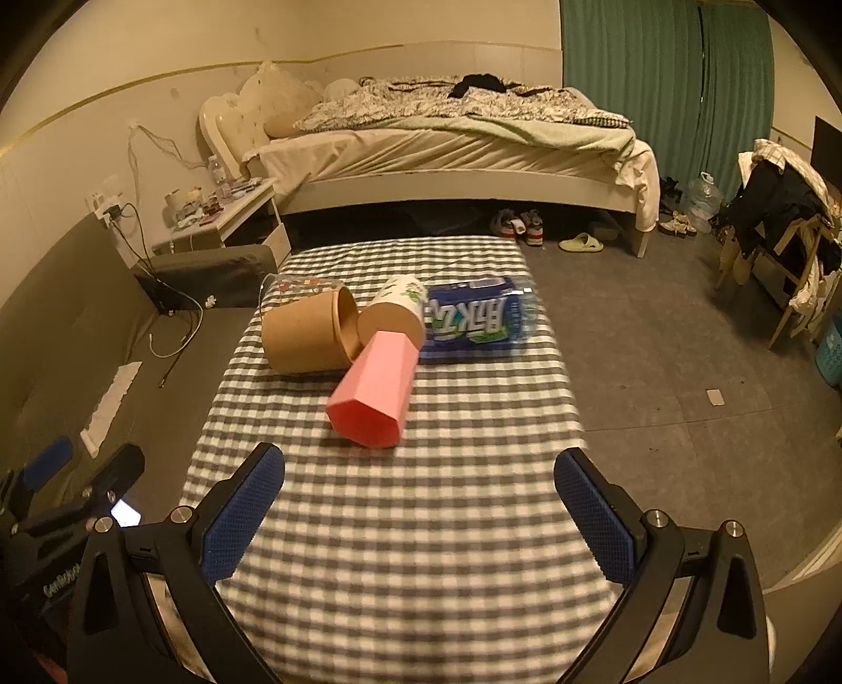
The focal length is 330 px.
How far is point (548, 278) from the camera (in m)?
1.290
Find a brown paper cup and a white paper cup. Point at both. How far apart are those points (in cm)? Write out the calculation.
Brown paper cup: at (311, 333), depth ~ 29.0 cm
White paper cup: at (396, 310), depth ~ 30.9 cm
Offset in the image plane ~ 8.1 cm
Depth offset = 30.9 - 29.0 = 1.9 cm
Total distance = sqrt(offset in the image plane**2 + depth offset**2) = sqrt(8.1**2 + 1.9**2) = 8.3 cm
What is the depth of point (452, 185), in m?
1.261
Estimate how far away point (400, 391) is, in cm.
26.7
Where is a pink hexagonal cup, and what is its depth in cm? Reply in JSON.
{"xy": [367, 409], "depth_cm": 24.3}
